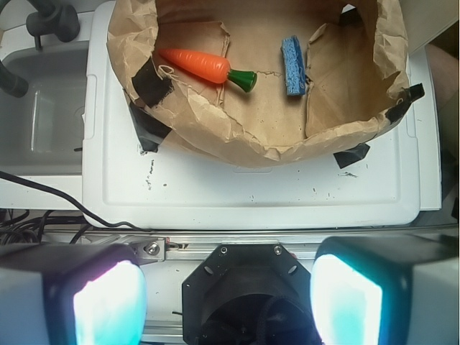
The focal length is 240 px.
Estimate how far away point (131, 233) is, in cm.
28.6
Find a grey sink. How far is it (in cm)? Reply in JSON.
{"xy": [43, 115], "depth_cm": 33.1}
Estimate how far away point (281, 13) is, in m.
0.283
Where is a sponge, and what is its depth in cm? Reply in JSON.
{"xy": [292, 66], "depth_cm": 26.7}
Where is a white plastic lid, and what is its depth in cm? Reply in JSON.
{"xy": [251, 194], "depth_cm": 27.9}
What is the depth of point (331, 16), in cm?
27.8
